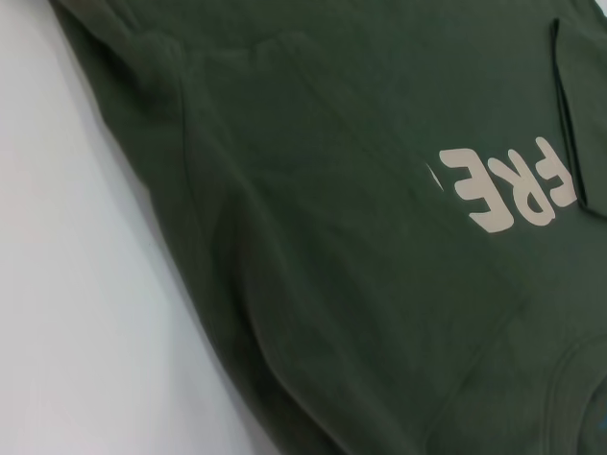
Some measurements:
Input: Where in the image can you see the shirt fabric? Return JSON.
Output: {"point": [359, 236]}
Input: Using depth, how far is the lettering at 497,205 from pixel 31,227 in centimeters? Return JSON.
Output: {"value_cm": 24.0}
